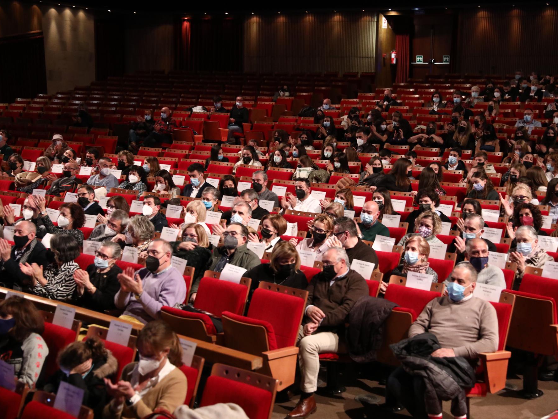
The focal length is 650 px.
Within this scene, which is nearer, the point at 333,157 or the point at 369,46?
the point at 333,157

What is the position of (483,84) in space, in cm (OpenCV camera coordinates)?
(475, -291, 1510)

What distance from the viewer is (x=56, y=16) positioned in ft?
62.4

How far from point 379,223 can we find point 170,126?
279 inches

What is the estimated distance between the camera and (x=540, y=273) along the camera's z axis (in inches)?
178

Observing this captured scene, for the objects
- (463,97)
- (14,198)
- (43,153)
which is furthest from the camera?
(463,97)

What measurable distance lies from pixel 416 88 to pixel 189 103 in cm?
535

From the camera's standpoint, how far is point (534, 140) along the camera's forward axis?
34.6 feet

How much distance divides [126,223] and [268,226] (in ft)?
4.62

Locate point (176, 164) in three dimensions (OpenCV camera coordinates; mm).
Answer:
(-1543, -684, 9916)

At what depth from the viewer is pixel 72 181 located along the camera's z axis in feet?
27.8

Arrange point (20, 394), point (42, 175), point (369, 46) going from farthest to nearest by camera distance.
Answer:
point (369, 46) → point (42, 175) → point (20, 394)

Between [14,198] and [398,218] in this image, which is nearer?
[398,218]

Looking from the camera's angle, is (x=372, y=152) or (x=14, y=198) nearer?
(x=14, y=198)

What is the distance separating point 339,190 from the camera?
22.4 feet

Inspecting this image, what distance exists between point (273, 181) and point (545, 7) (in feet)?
42.4

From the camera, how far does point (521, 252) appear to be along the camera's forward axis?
191 inches

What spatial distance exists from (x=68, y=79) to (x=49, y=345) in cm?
1738

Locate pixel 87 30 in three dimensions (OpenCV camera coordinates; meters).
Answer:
(-5.85, -5.49, 20.12)

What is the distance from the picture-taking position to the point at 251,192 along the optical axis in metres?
6.73

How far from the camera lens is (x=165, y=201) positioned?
24.8ft

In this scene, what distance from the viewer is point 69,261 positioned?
4.95m

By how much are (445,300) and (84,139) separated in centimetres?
921
